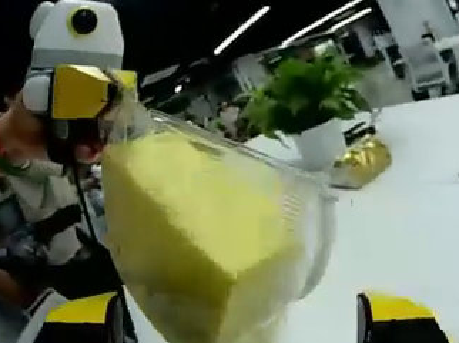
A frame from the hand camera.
Would a 0.4m slot accommodate the plant widthwise?
Answer: yes
From where this photo was taken, how far away is the plant?
Answer: 0.768m
